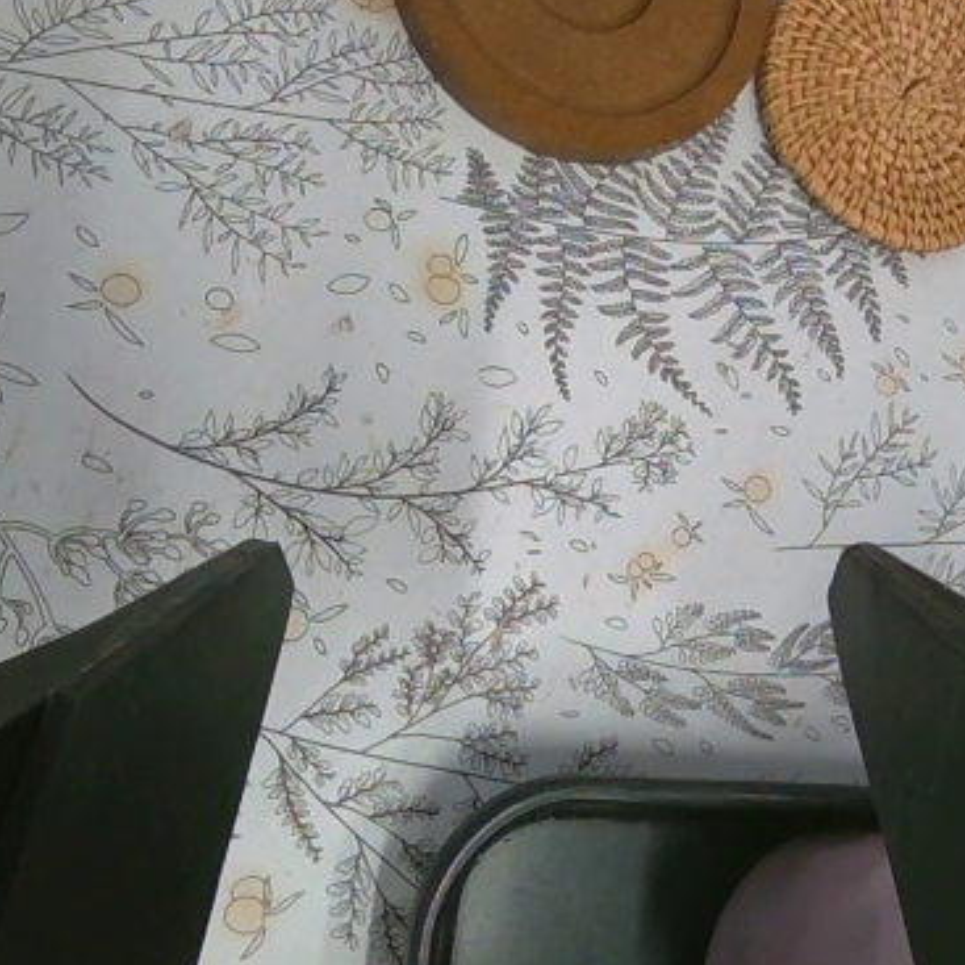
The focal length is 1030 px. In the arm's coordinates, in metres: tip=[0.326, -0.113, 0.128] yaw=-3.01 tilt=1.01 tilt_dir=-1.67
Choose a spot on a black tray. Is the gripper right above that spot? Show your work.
Black tray: pixel (571, 900)
Spot straight below the gripper: (400, 552)
Offset right in the image ≈ 0.046 m
Offset up in the image ≈ -0.092 m
Image right, in the arm's axes = (cos(yaw), sin(yaw)) = (cos(-3.01), sin(-3.01)) = (-0.991, -0.131)
Image up, in the arm's axes = (-sin(yaw), cos(yaw)) = (0.131, -0.991)
Move = offset right × image right + offset up × image up = 0.046 × (-0.991, -0.131) + (-0.092) × (0.131, -0.991) = (-0.058, 0.085) m
New position = tip + move = (0.326, -0.113) + (-0.058, 0.085) = (0.268, -0.028) m
Length of the move = √((-0.058)² + 0.085²) = 0.103 m
Lined up (within 0.02 m)? 0.103 ≥ 0.02, so no
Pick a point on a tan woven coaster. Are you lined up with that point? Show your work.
Tan woven coaster: pixel (895, 77)
Spot straight below the gripper: (400, 552)
Offset right in the image ≈ 0.148 m
Offset up in the image ≈ 0.146 m
Image right, in the arm's axes = (cos(yaw), sin(yaw)) = (cos(-3.01), sin(-3.01)) = (-0.991, -0.131)
Image up, in the arm's axes = (-sin(yaw), cos(yaw)) = (0.131, -0.991)
Move = offset right × image right + offset up × image up = 0.148 × (-0.991, -0.131) + 0.146 × (0.131, -0.991) = (-0.128, -0.164) m
New position = tip + move = (0.326, -0.113) + (-0.128, -0.164) = (0.198, -0.277) m
Length of the move = √((-0.128)² + (-0.164)²) = 0.208 m
Lined up (within 0.02 m)? 0.208 ≥ 0.02, so no
